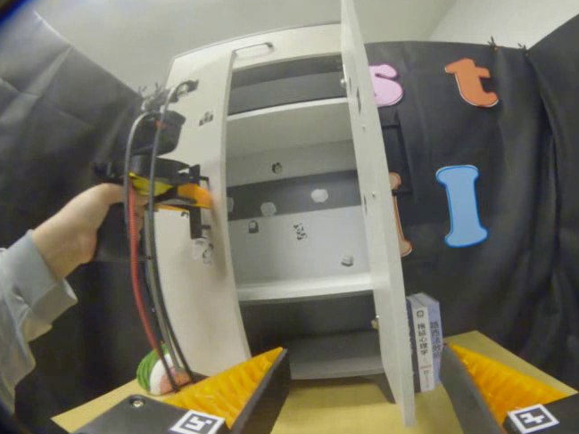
How far back from the lens is the point at (546, 51)? [mm]
606 mm
How far is the point at (562, 323) to the point at (529, 87)? [mm]
1092 mm
Need the farther of the point at (144, 143) and the point at (562, 323) from the camera.
the point at (562, 323)
How far into the scene is the point at (245, 280), counting from the camera? [mm]
854 mm
Tell me how far into the scene the point at (429, 21) sits, measured from the camera. [mm]
1743 mm
How far from the camera would you say the point at (388, 400) is? [mm]
492 mm
Checking: how far is the point at (529, 87) from my camera right now? [mm]
727 mm
